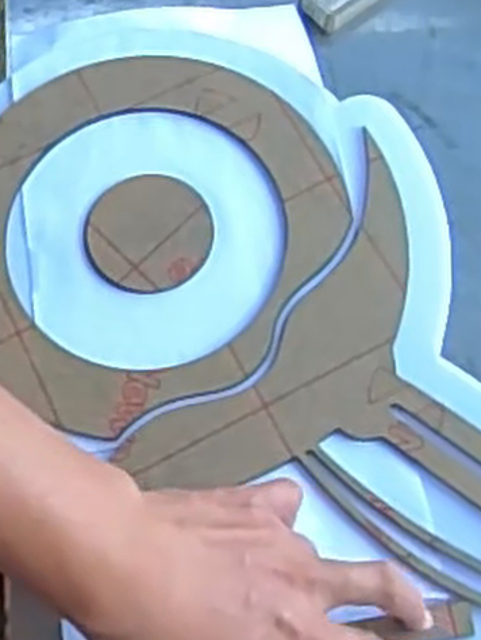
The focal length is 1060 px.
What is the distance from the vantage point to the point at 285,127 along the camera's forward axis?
0.639 meters

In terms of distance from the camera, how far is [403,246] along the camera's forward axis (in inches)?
24.35

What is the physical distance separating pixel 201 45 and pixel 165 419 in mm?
238

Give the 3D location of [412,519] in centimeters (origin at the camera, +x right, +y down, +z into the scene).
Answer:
(8.8, 10.0, 56.8)

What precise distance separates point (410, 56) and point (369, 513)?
32.9 cm

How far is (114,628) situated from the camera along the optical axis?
1.397 feet

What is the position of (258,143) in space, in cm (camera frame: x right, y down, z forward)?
(1.1, -10.6, 63.6)

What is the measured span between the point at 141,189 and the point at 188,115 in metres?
0.057

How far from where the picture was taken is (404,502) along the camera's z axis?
0.570 m

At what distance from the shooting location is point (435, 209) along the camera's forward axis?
63.0 cm

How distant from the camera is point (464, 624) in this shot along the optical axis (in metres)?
0.554

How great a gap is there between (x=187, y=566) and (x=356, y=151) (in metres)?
0.289

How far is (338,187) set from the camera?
62.4cm

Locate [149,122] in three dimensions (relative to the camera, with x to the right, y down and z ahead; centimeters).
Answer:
(-5.6, -12.1, 63.9)

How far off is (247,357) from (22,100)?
21.3 centimetres

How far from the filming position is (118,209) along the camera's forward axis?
2.021 feet

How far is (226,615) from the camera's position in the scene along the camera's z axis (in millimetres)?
452
